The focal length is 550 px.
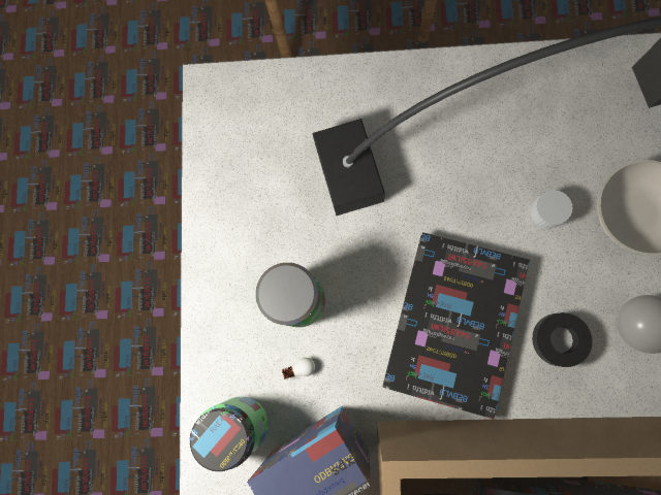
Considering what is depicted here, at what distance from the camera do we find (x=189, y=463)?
0.669m

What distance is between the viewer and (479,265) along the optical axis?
668mm

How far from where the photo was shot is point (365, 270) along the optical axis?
2.279 ft

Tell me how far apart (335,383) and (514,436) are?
221 millimetres

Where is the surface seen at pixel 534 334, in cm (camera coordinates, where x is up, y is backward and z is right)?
(-10.5, -66.1, 24.4)

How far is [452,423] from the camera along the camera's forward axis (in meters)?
0.634

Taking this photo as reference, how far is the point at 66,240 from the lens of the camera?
1503 millimetres

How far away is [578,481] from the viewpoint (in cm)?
58.1

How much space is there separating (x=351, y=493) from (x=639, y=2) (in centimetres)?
158.6

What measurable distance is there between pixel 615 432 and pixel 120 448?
4.028ft

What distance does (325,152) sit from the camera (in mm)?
675

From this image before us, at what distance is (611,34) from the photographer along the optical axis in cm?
45.5

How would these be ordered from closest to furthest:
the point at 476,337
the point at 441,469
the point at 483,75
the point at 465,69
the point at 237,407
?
1. the point at 441,469
2. the point at 483,75
3. the point at 237,407
4. the point at 476,337
5. the point at 465,69

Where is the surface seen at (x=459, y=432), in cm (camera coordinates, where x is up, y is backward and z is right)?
(-19.2, -57.2, 13.3)

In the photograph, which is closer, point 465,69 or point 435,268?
point 435,268

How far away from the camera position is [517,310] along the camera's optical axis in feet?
2.157

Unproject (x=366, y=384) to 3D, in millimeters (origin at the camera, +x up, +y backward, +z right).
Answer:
(-167, -672, 43)

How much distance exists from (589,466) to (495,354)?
218mm

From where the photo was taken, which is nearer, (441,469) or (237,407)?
(441,469)

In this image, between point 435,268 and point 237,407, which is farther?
point 435,268

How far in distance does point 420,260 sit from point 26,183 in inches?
51.38

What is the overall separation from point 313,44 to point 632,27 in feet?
3.944

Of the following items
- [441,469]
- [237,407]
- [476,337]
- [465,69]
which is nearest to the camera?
[441,469]
